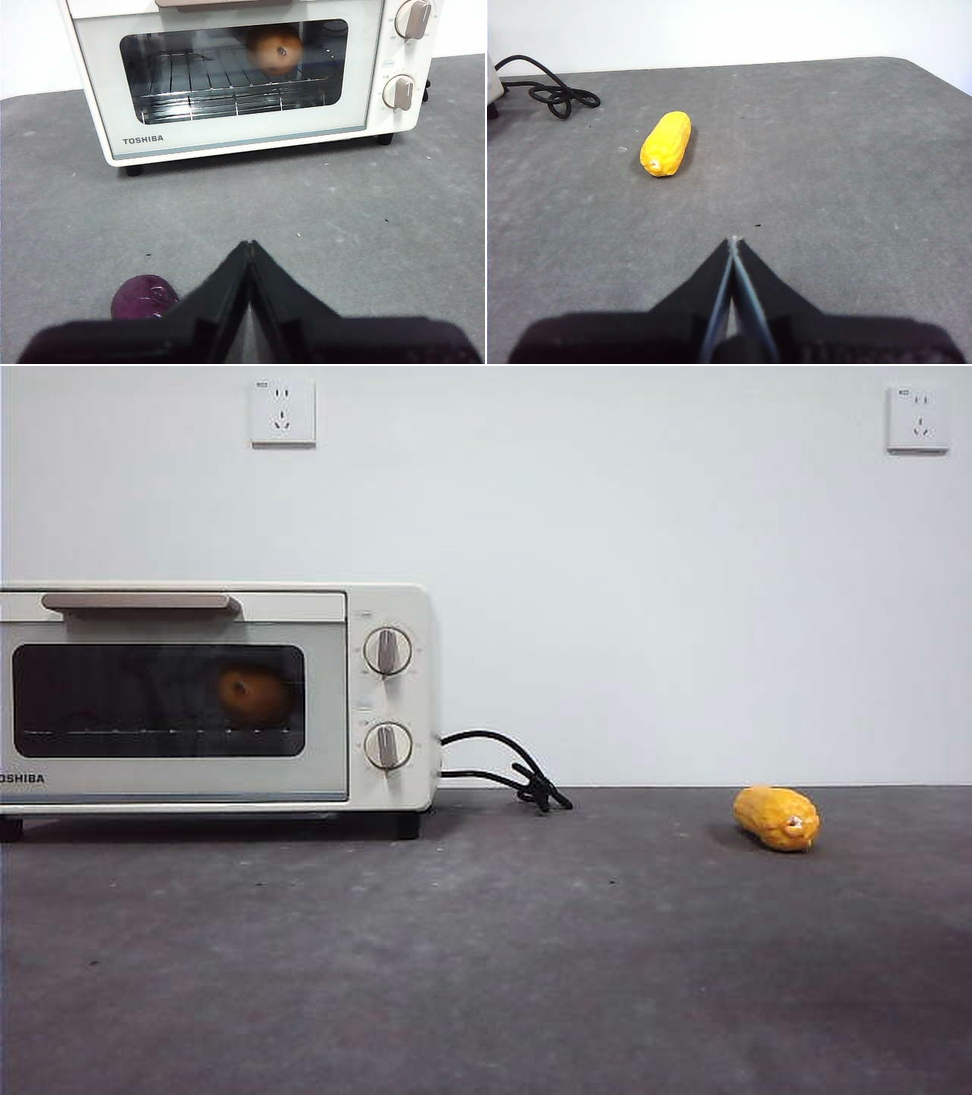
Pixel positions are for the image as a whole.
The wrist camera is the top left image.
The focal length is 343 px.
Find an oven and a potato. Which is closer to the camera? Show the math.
Oven: pixel (250, 128), depth ≈ 38.7 cm
Potato: pixel (274, 48), depth ≈ 34.5 cm
Comparison: 34.5 < 38.7
Answer: potato
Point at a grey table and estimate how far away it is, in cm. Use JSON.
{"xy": [364, 219], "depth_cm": 32.4}
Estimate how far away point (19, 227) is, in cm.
34.1
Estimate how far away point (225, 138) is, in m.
0.388
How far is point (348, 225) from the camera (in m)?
0.318
